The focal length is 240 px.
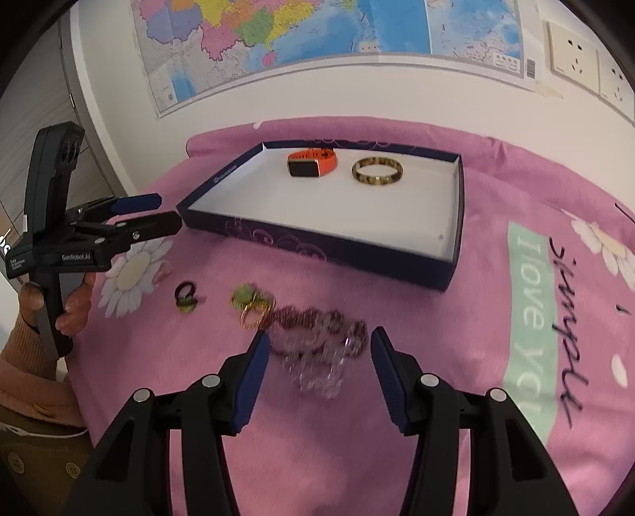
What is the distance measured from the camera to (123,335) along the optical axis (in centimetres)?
17.7

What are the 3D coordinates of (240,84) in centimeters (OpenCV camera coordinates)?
(-16.1, -39.4, 37.1)

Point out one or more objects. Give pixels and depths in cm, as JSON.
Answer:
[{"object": "beads", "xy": [318, 345], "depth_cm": 15.0}]

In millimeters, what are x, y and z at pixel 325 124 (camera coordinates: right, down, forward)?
(11, -255, 355)

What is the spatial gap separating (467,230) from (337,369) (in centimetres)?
16.9

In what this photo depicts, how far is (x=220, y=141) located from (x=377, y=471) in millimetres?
631

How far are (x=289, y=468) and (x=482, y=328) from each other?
0.480ft

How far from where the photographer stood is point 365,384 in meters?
0.128

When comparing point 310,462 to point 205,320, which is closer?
point 310,462

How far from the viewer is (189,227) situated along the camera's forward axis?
0.894 feet

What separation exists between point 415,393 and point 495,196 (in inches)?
9.98

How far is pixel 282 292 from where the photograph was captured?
0.182 m

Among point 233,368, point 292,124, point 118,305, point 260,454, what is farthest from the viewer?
point 292,124

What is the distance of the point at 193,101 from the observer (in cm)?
45.1

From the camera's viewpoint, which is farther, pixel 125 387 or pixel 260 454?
pixel 125 387

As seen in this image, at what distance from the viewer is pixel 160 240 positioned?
0.268 meters

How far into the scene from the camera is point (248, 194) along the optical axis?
0.959 ft

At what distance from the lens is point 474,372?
11.6 centimetres
